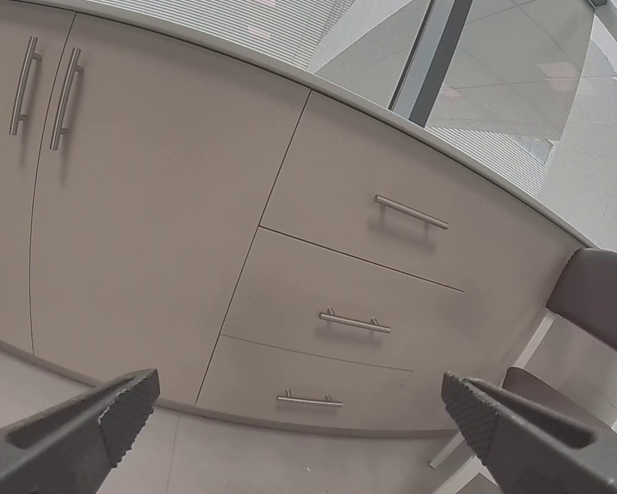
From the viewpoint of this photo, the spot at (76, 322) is 47.8 cm away.
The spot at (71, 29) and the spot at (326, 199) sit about 46.6 cm from each other.
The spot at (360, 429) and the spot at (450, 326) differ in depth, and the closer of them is the spot at (450, 326).
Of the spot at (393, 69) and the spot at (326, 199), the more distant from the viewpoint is the spot at (393, 69).
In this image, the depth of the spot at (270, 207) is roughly 45.9 cm.
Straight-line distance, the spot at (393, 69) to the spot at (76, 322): 118.4 cm.
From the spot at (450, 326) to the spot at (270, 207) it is 47.7 cm.
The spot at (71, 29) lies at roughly 29.6 cm from the camera.
